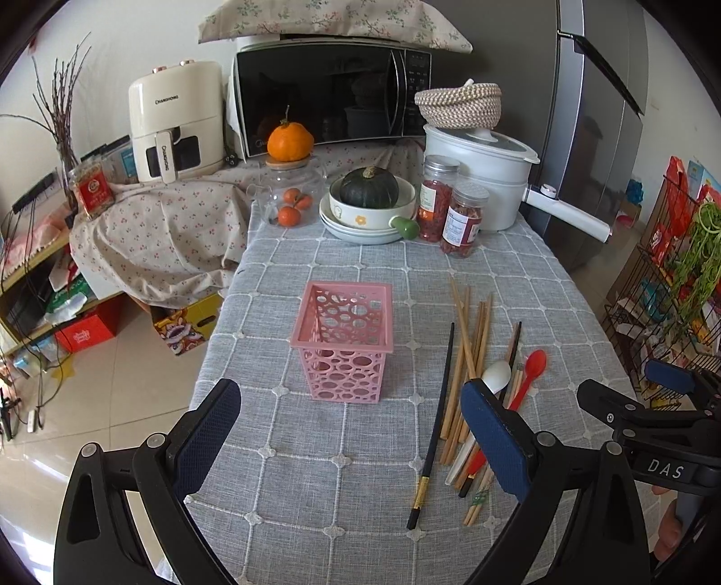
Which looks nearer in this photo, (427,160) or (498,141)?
(427,160)

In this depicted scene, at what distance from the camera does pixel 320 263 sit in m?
0.425

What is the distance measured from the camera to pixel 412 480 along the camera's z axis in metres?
0.211

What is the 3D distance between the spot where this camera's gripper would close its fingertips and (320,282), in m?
0.138

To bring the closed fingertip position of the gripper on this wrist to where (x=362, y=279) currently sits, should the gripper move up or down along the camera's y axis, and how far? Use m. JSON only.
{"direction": "up", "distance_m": 0.071}

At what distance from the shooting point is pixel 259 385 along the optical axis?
28.2 centimetres

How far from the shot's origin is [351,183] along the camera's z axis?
42.1cm

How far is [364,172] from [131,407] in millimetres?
802

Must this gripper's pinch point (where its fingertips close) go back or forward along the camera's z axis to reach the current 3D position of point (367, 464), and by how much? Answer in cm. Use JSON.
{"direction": "forward", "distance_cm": 9.4}

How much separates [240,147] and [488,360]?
0.623 m

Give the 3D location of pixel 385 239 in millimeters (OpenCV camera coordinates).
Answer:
(54, -105, 439)

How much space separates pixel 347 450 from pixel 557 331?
0.336m

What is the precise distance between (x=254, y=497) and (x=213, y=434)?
178mm

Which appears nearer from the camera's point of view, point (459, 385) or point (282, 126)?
point (459, 385)

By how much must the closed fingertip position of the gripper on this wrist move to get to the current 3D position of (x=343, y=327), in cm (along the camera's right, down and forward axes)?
(-0.9, -1.0, 15.7)

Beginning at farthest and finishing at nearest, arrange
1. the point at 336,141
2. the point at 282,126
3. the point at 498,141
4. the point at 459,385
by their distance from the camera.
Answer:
the point at 336,141 → the point at 498,141 → the point at 282,126 → the point at 459,385

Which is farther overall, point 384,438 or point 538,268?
point 538,268

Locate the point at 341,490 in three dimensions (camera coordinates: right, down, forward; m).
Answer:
(-0.010, 0.166, 0.206)

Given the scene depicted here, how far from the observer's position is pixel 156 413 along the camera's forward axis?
536 mm

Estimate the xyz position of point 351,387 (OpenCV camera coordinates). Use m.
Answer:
(-0.001, 0.077, 0.247)

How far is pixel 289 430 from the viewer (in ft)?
0.811

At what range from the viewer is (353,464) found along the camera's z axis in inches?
8.82

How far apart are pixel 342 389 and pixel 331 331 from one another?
0.222ft

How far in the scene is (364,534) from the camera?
6.88 inches

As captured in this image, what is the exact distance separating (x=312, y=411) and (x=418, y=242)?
334 millimetres

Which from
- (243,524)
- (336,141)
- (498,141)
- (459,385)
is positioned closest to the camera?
(243,524)

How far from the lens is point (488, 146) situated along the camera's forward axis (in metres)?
0.372
